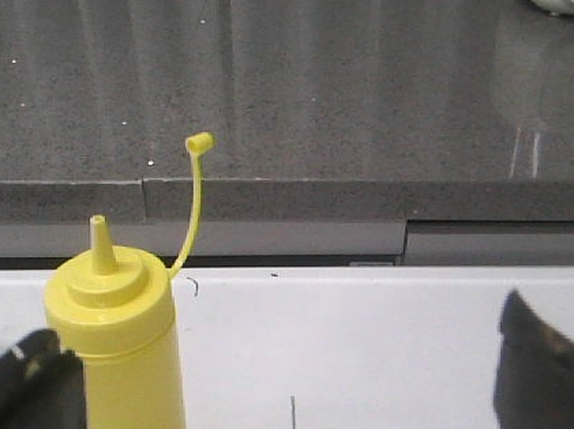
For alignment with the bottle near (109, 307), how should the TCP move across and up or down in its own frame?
left by 80 mm / down by 92 mm

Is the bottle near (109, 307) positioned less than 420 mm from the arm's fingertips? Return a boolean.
true

